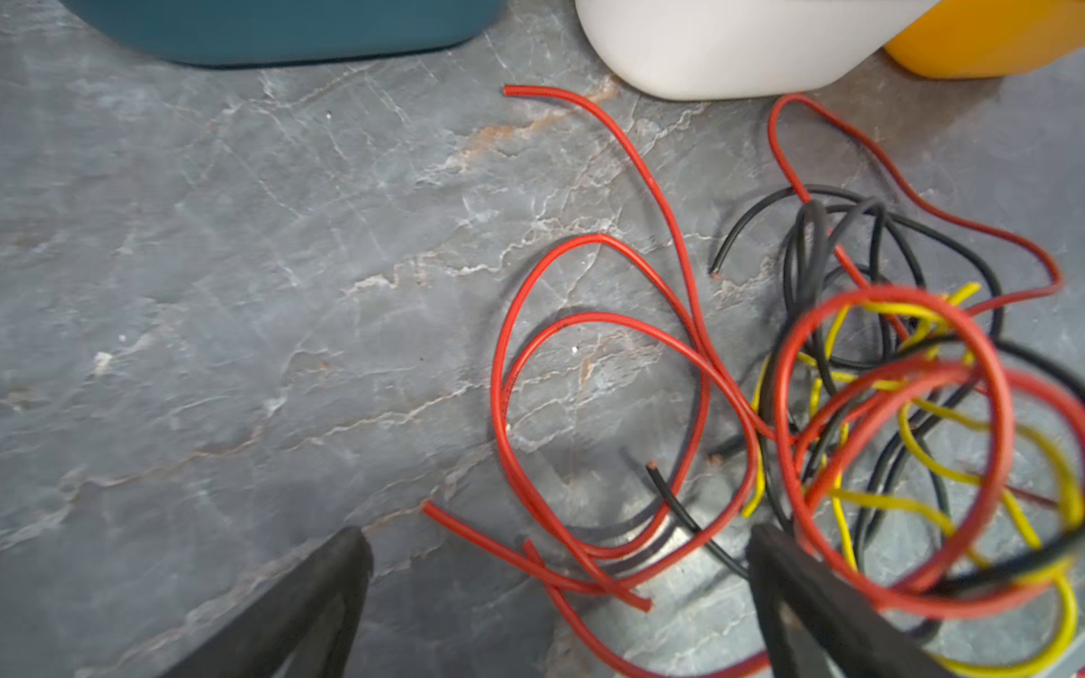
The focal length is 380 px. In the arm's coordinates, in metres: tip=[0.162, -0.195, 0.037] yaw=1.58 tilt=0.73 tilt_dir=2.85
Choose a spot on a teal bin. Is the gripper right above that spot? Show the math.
Teal bin: pixel (190, 31)
Where the gripper would land: (524, 527)
Error right in the image ≈ -0.100 m
Error up in the image ≈ 0.130 m
Image right, in the arm's axes = (cos(yaw), sin(yaw)) = (cos(1.58), sin(1.58)) = (-0.009, 1.000)
Image up, in the arm's axes = (-sin(yaw), cos(yaw)) = (-1.000, -0.009)
Move = error right × image right + error up × image up = -0.100 × (-0.009, 1.000) + 0.130 × (-1.000, -0.009) = (-0.129, -0.101) m
Target = tip + move = (0.162, -0.195) + (-0.129, -0.101) = (0.033, -0.296) m
Length of the move = √((-0.129)² + (-0.101)²) = 0.164 m
Lined up (within 0.02 m)? 0.164 ≥ 0.02, so no
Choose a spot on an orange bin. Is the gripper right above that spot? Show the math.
Orange bin: pixel (973, 38)
Where the gripper would land: (524, 527)
Error right in the image ≈ 0.205 m
Error up in the image ≈ 0.193 m
Image right, in the arm's axes = (cos(yaw), sin(yaw)) = (cos(1.58), sin(1.58)) = (-0.009, 1.000)
Image up, in the arm's axes = (-sin(yaw), cos(yaw)) = (-1.000, -0.009)
Move = error right × image right + error up × image up = 0.205 × (-0.009, 1.000) + 0.193 × (-1.000, -0.009) = (-0.195, 0.203) m
Target = tip + move = (0.162, -0.195) + (-0.195, 0.203) = (-0.033, 0.008) m
Length of the move = √((-0.195)² + 0.203²) = 0.281 m
Lined up (within 0.02 m)? 0.281 ≥ 0.02, so no
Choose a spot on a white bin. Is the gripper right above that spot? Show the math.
White bin: pixel (680, 48)
Where the gripper would land: (524, 527)
Error right in the image ≈ 0.046 m
Error up in the image ≈ 0.148 m
Image right, in the arm's axes = (cos(yaw), sin(yaw)) = (cos(1.58), sin(1.58)) = (-0.009, 1.000)
Image up, in the arm's axes = (-sin(yaw), cos(yaw)) = (-1.000, -0.009)
Move = error right × image right + error up × image up = 0.046 × (-0.009, 1.000) + 0.148 × (-1.000, -0.009) = (-0.148, 0.045) m
Target = tip + move = (0.162, -0.195) + (-0.148, 0.045) = (0.014, -0.150) m
Length of the move = √((-0.148)² + 0.045²) = 0.155 m
Lined up (within 0.02 m)? 0.155 ≥ 0.02, so no
